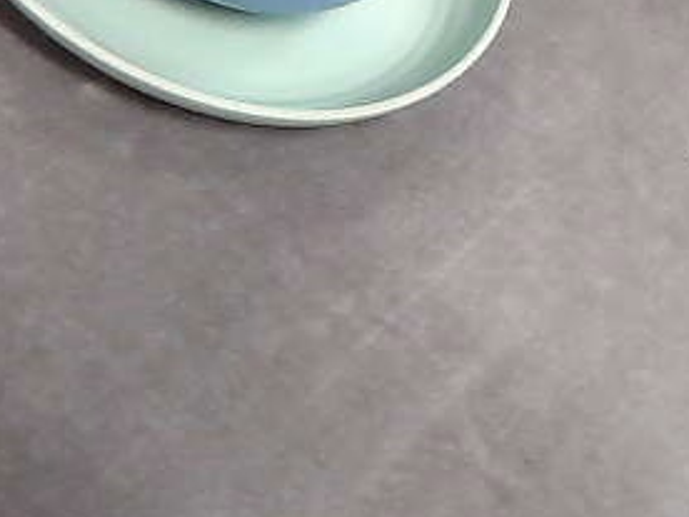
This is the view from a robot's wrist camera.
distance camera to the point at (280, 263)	364 mm
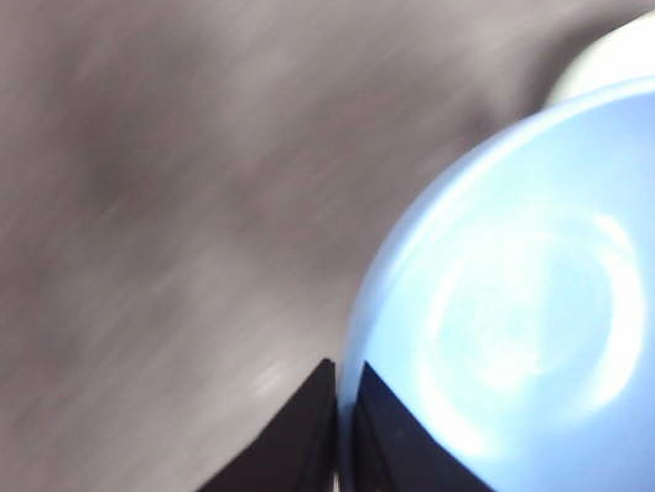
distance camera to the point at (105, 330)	230 mm
